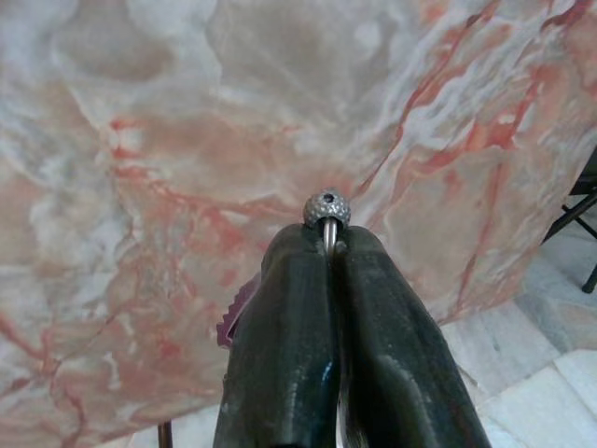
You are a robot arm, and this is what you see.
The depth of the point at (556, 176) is 51.2 cm.
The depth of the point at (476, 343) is 87.9 cm.
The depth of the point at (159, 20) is 24.3 cm.
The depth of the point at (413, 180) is 41.2 cm.
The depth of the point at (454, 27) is 32.2 cm.
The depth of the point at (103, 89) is 25.5 cm.
